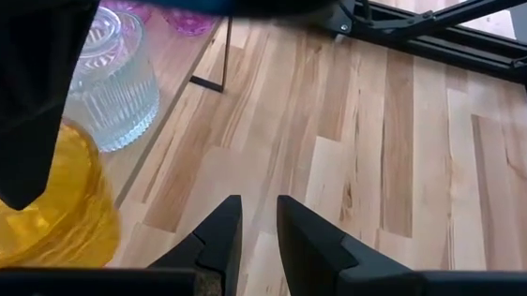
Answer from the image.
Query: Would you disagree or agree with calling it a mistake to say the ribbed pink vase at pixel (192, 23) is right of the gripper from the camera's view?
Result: agree
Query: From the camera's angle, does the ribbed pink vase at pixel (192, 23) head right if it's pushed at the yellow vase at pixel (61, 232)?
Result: no
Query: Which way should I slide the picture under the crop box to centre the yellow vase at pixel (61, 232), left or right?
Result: right
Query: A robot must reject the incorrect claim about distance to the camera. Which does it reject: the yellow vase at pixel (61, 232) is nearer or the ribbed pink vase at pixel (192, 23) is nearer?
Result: the ribbed pink vase is nearer
